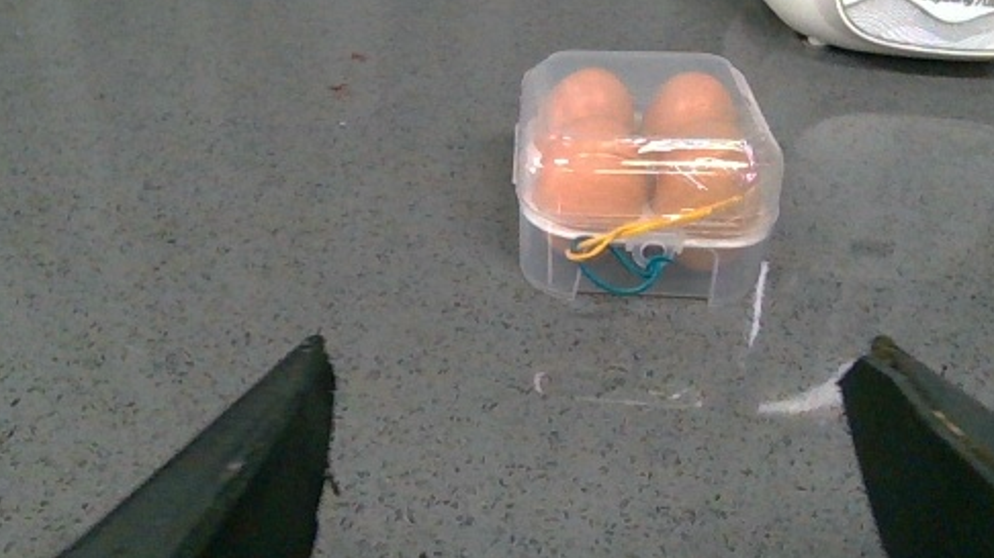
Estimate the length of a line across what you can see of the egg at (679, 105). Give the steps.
Physical size ≈ 3.5 cm
Opposite edges: (645, 115), (728, 93)
Size in the image = √((728 - 645)² + (115 - 93)²) = 86 px
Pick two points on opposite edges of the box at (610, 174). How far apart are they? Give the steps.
Physical size ≈ 9.9 cm
Opposite edges: (513, 170), (779, 181)
Size in the image = √((779 - 513)² + (181 - 170)²) = 266 px
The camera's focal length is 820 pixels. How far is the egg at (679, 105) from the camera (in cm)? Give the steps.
Depth = focal length · physical size / size in the image = 820 · 3.5 / 86 = 33.4 cm
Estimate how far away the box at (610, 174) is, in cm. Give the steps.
Depth = focal length · physical size / size in the image = 820 · 9.9 / 266 = 30.5 cm
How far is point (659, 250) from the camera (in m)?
0.303
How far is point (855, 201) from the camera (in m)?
0.389
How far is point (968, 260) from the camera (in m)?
0.352
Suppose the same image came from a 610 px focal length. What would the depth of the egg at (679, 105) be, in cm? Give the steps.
Depth = focal length · physical size / size in the image = 610 · 3.5 / 86 = 24.8 cm
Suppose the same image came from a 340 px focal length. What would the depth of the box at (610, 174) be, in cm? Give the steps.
Depth = focal length · physical size / size in the image = 340 · 9.9 / 266 = 12.7 cm
